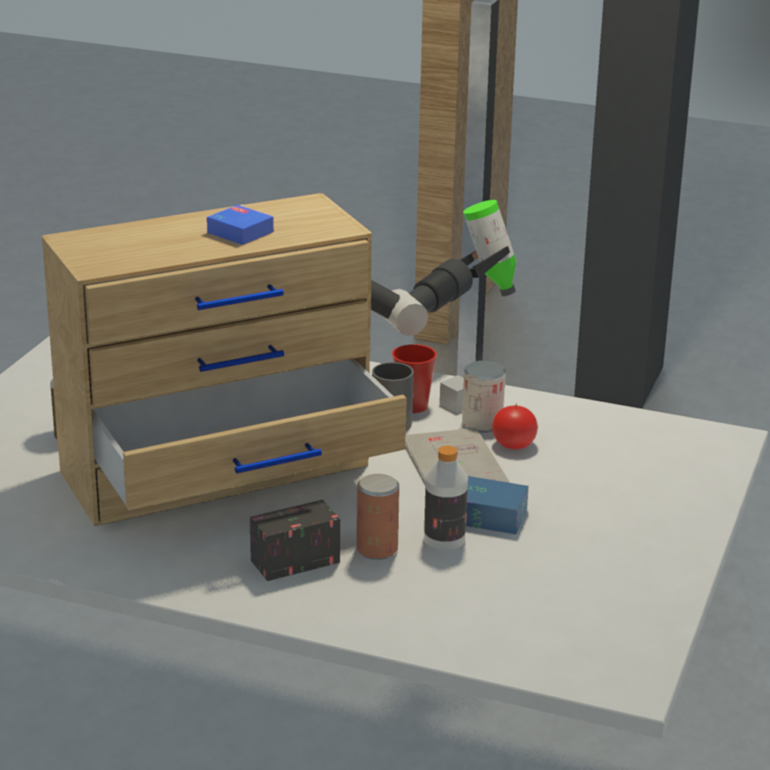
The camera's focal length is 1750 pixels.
**Estimate the distance from the camera to the block at pixel (452, 393).**
Approximately 10.4 feet.

**Is the box at pixel (496, 504) at less than 5 feet from the camera? Reply YES or NO.**
NO.

**Camera distance of the bottle at pixel (492, 242)?**
Approximately 11.0 feet.

**how far is the box at pixel (496, 504) from the block at pixel (452, 393) in real life**
Approximately 1.4 feet.

**For point (1, 519) and point (510, 383), whose distance to the camera is larger?**
Point (510, 383).

**what depth is point (478, 135) at**
Approximately 13.4 feet.

**Out of point (160, 140) and point (430, 524), which one is the farther away?**
Point (160, 140).

